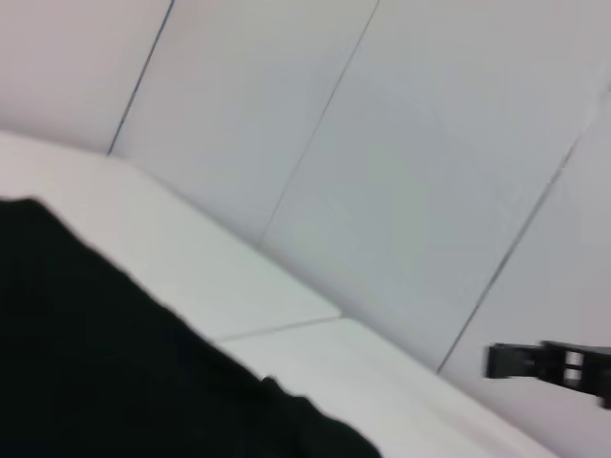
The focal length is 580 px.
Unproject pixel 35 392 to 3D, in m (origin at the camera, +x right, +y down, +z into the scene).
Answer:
(-0.187, 0.114, 0.418)

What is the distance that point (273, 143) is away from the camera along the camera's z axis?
3.348 feet

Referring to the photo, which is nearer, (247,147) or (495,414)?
(495,414)

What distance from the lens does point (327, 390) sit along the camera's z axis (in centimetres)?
65.9

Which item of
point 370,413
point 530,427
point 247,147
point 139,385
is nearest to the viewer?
point 139,385

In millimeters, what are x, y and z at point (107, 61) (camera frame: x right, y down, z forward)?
(-351, -313, 1074)

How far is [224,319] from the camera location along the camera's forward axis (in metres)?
0.716

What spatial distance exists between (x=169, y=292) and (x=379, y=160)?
409mm

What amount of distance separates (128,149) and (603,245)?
85.5cm

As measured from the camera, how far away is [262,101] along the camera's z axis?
1.031m

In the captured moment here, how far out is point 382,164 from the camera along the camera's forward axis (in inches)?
36.76

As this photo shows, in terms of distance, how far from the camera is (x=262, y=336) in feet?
2.369

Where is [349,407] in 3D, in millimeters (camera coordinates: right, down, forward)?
(56, 194, 643)

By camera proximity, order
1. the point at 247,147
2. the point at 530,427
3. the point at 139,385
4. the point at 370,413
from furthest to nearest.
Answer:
the point at 247,147
the point at 530,427
the point at 370,413
the point at 139,385

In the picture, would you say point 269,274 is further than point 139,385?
Yes

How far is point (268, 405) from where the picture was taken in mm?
529

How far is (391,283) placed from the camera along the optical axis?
92.3 cm

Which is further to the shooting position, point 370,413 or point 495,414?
point 495,414

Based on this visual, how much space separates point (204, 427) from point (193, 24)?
2.761 feet

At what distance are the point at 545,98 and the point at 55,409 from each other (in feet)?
2.419

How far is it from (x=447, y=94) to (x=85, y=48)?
2.037 feet

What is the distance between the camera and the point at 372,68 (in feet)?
3.096

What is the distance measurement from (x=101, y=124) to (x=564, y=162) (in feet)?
2.713
